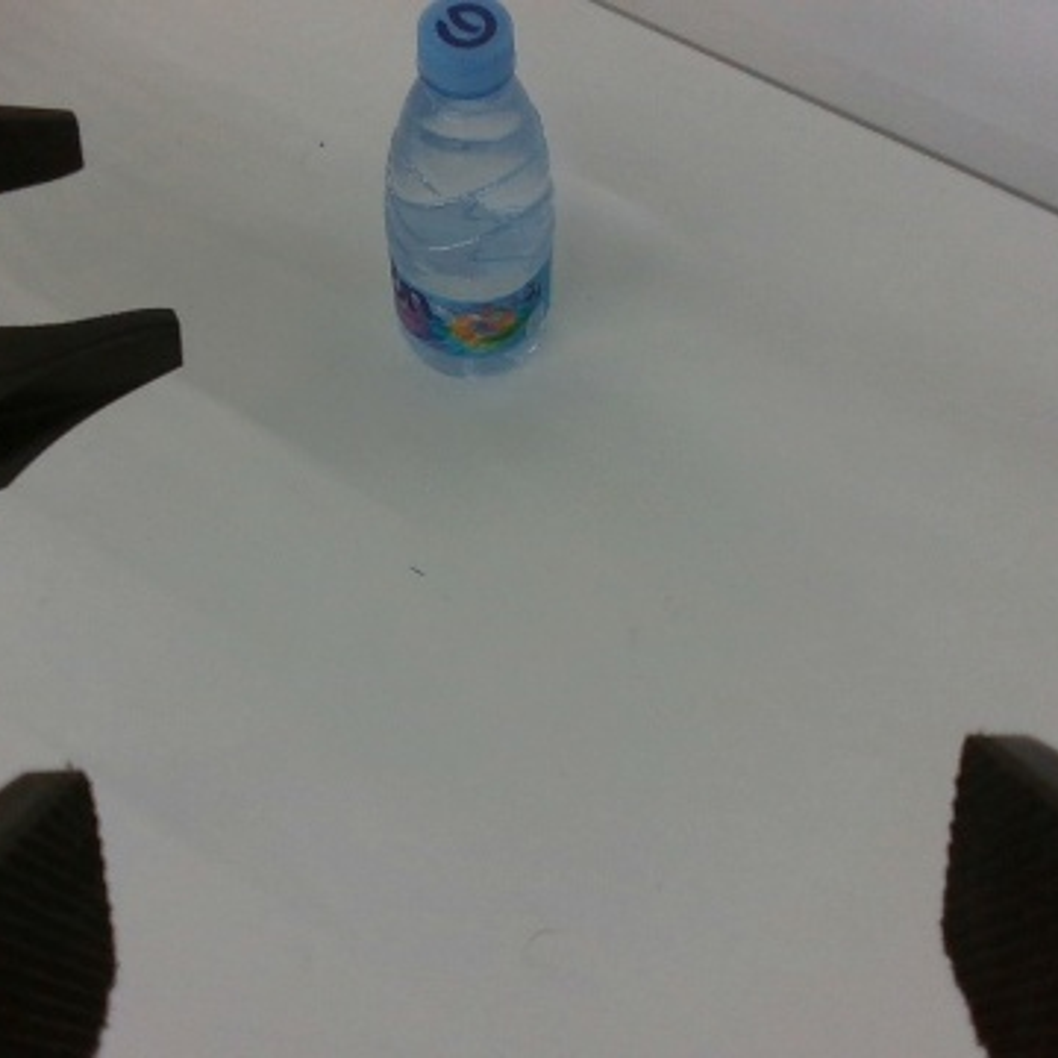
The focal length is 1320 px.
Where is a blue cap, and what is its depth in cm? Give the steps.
Position in the image: (454, 63)
Opposite edges: (418, 48), (512, 48)
Span in pixels = 512 - 418 = 94 px
True span: about 3.1 cm
Distance = focal length * true span / span in pixels = 1320 * 3.1 / 94 = 43.5 cm
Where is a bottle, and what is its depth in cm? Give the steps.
Position in the image: (465, 171)
Opposite edges: (386, 188), (551, 188)
Span in pixels = 551 - 386 = 165 px
True span: about 6.2 cm
Distance = focal length * true span / span in pixels = 1320 * 6.2 / 165 = 49.6 cm
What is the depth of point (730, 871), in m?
0.475
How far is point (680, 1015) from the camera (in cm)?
45.4
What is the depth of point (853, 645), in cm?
51.4
